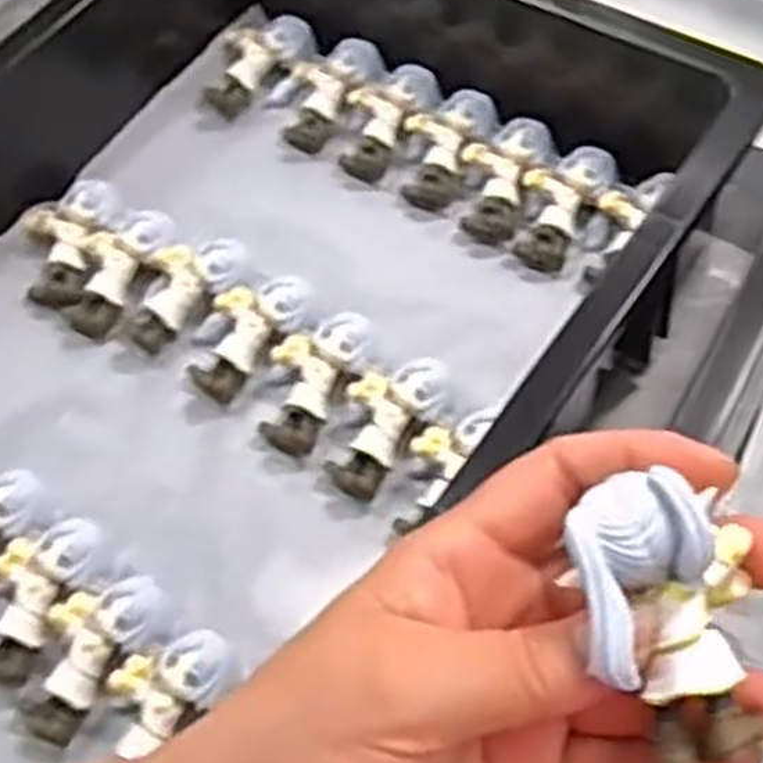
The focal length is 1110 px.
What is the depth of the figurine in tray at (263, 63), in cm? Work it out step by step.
Edge pixels: (205, 104), (302, 20)
Real size: about 6.8 cm
Apparent size = sqrt((302 - 205)^2 + (104 - 20)^2) = 128 px
Depth = focal length * real size / apparent size = 1110 * 6.8 / 128 = 59.0 cm
